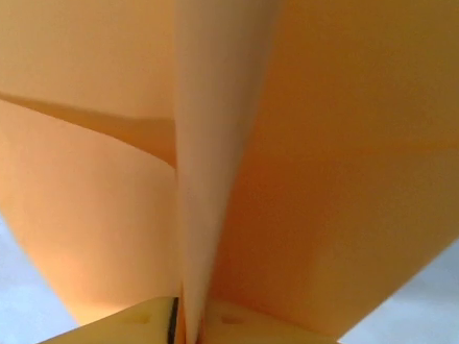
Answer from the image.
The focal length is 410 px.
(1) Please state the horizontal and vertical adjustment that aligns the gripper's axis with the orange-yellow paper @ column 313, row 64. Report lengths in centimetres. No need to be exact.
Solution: right: 2 and up: 6
